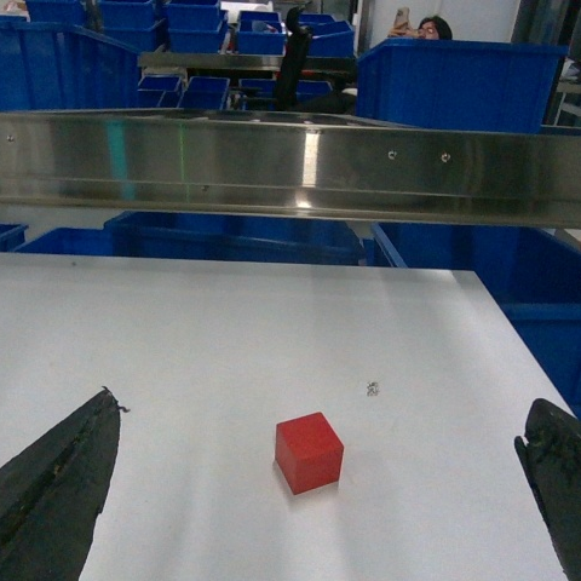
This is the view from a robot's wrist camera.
In the eye-in-hand camera, the up/down gap between the gripper's aim and the magnetic block is 17.3 centimetres down.
The camera depth at the magnetic block is 31.4 centimetres.
